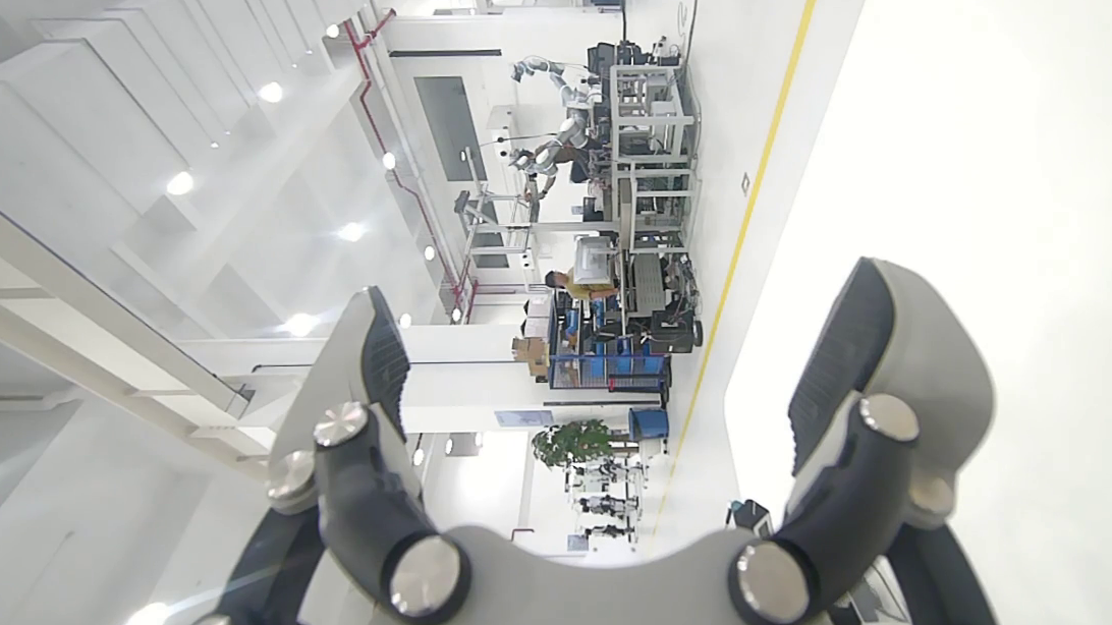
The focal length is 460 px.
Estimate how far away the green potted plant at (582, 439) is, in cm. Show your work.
True size ≈ 107.9 cm
Endpoints: (535, 452), (609, 433)
Size in pixels = √((609 − 535)² + (452 − 433)²) = 76 px
Depth = focal length × true size ÷ size in pixels = 460 × 107.9 ÷ 76 = 653.1 cm
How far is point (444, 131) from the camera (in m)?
6.98
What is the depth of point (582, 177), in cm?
477.6
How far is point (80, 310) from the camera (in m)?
2.95
